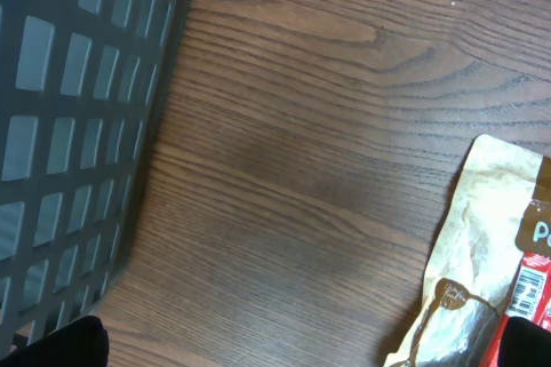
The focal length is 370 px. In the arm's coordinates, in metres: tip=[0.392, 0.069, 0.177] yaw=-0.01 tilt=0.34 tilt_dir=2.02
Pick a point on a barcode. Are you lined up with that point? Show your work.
Barcode: pixel (530, 279)
Going straight down, the gripper lands at: (334, 217)
Offset right in the picture ≈ 0.123 m
Offset up in the picture ≈ -0.029 m
Picture right, in the arm's axes = (cos(yaw), sin(yaw)) = (cos(-0.01), sin(-0.01)) = (1.000, -0.010)
Picture up, in the arm's axes = (-sin(yaw), cos(yaw)) = (0.010, 1.000)
Move = offset right · picture right + offset up · picture up = 0.123 · (1.000, -0.010) + (-0.029) · (0.010, 1.000) = (0.123, -0.030) m
Goal = tip + move = (0.392, 0.069) + (0.123, -0.030) = (0.515, 0.039) m
Length of the move = √(0.123² + (-0.030)²) = 0.127 m
Lined up (within 0.02 m)? 0.127 ≥ 0.02, so no
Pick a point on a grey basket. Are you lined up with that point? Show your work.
Grey basket: pixel (48, 66)
Going straight down, the gripper lands at: (334, 217)
Offset right in the picture ≈ -0.102 m
Offset up in the picture ≈ 0.078 m
Picture right, in the arm's axes = (cos(yaw), sin(yaw)) = (cos(-0.01), sin(-0.01)) = (1.000, -0.010)
Picture up, in the arm's axes = (-sin(yaw), cos(yaw)) = (0.010, 1.000)
Move = offset right · picture right + offset up · picture up = -0.102 · (1.000, -0.010) + 0.078 · (0.010, 1.000) = (-0.101, 0.079) m
Goal = tip + move = (0.392, 0.069) + (-0.101, 0.079) = (0.291, 0.148) m
Length of the move = √((-0.101)² + 0.079²) = 0.128 m
Lined up (within 0.02 m)? 0.128 ≥ 0.02, so no
